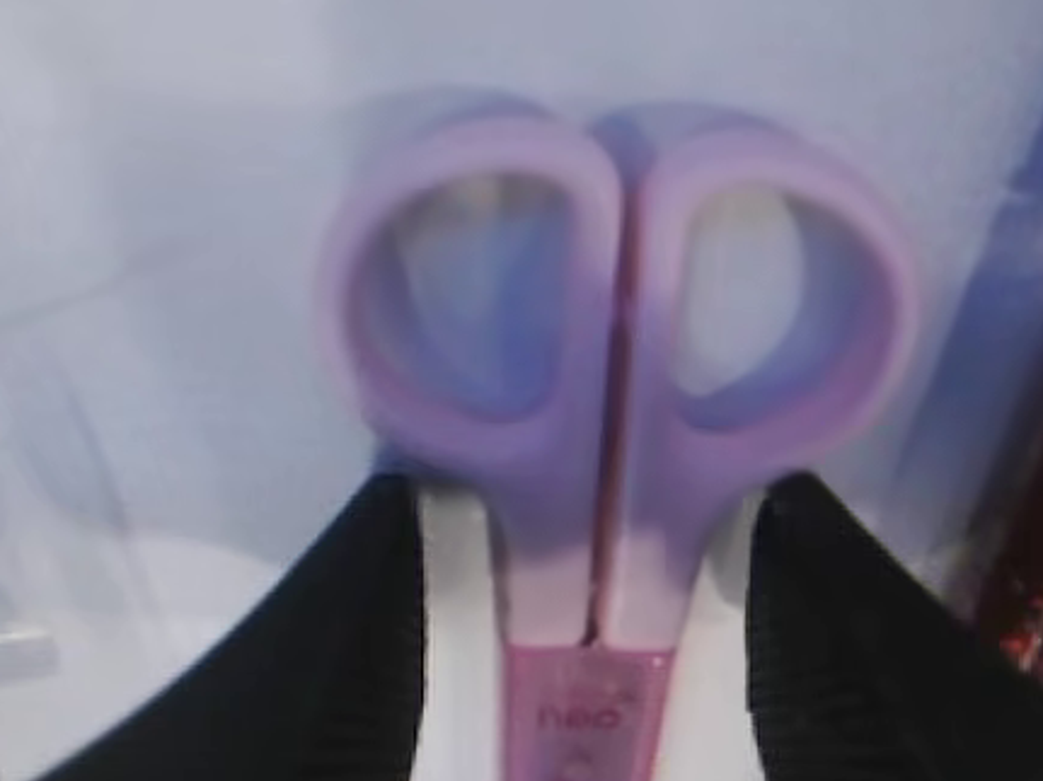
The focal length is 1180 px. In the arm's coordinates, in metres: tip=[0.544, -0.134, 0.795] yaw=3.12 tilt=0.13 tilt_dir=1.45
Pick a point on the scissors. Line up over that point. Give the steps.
Scissors: at (601, 332)
Where the gripper would land: (581, 507)
Gap right in the picture ≈ 0.001 m
Gap up in the picture ≈ 0.024 m
Picture right, in the arm's axes = (cos(yaw), sin(yaw)) = (cos(3.12), sin(3.12)) = (-1.000, 0.022)
Picture up, in the arm's axes = (-sin(yaw), cos(yaw)) = (-0.022, -1.000)
Move = gap right × picture right + gap up × picture up = 0.001 × (-1.000, 0.022) + 0.024 × (-0.022, -1.000) = (-0.002, -0.024) m
New position = tip + move = (0.544, -0.134) + (-0.002, -0.024) = (0.542, -0.158) m
Distance to move = √((-0.002)² + (-0.024)²) = 0.024 m
Lined up to begin with (within 0.02 m)? 0.024 ≥ 0.02, so no
